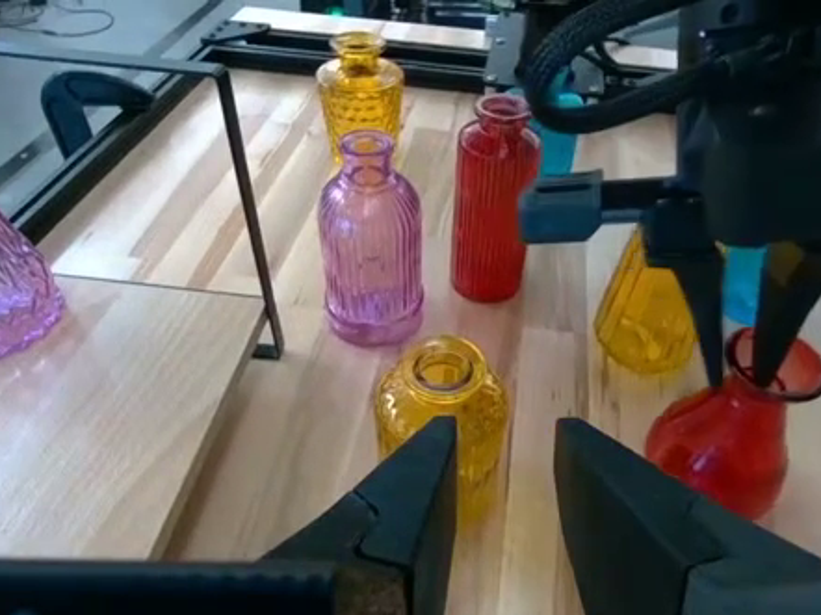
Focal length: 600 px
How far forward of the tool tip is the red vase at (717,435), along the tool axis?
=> Around 5.9 in
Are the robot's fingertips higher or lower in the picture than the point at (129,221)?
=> Lower
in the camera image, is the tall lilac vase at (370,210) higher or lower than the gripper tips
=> Higher
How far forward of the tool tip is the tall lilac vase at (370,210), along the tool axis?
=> Around 9.4 in
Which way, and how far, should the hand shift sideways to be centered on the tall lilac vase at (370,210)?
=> Left 2.3 in
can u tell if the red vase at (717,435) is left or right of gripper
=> Right
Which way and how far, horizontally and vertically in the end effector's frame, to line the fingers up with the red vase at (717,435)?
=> Right 4.3 in, down 3.2 in
